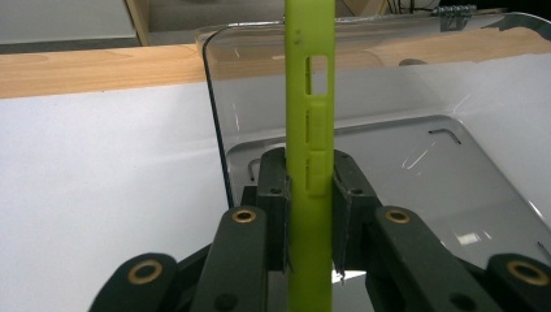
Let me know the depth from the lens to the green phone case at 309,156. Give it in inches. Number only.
3.6
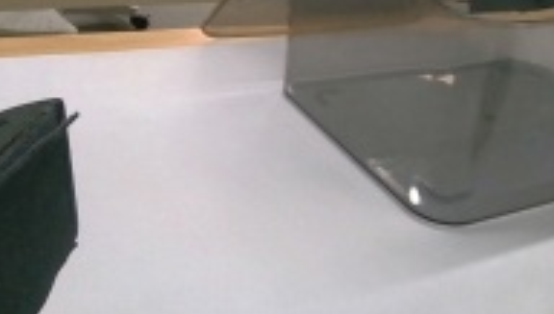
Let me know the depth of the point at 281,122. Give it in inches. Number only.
14.1
